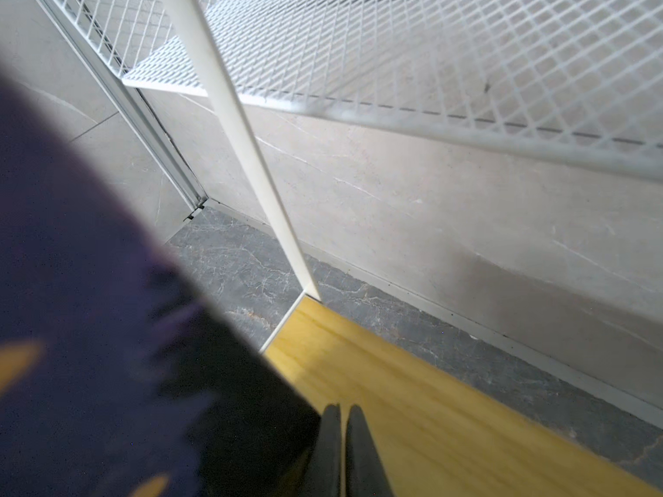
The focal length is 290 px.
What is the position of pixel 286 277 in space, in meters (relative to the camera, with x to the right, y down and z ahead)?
(-0.066, 0.040, 0.436)

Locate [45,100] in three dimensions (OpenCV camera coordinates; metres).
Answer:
(-0.405, -0.197, 0.432)

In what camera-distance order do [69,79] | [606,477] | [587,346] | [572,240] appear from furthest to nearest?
[69,79] > [587,346] > [572,240] > [606,477]

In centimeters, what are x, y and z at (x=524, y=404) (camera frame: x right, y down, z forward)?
(18.9, 14.3, 27.9)

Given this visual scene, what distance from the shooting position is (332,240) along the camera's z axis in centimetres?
42.1

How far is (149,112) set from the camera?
506 millimetres

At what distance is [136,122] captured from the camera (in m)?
0.51

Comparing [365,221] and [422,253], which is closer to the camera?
[422,253]

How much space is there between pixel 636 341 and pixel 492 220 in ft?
0.48

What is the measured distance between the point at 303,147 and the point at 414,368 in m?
0.26

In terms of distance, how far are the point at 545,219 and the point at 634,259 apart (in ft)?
0.19

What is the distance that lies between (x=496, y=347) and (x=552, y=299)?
0.285 feet

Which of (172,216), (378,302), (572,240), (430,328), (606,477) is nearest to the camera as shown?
(606,477)

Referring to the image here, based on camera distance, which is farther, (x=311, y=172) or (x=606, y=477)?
(x=311, y=172)

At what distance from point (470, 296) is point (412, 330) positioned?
0.251 feet

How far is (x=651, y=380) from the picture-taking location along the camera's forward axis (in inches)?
9.32

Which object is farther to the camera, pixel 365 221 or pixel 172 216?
pixel 172 216

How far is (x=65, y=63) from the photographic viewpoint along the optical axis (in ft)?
1.43

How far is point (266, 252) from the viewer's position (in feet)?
1.55

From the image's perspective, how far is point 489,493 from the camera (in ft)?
0.30

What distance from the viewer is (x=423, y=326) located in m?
0.34

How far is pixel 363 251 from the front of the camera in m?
0.39

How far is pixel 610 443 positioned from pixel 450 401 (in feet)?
0.86
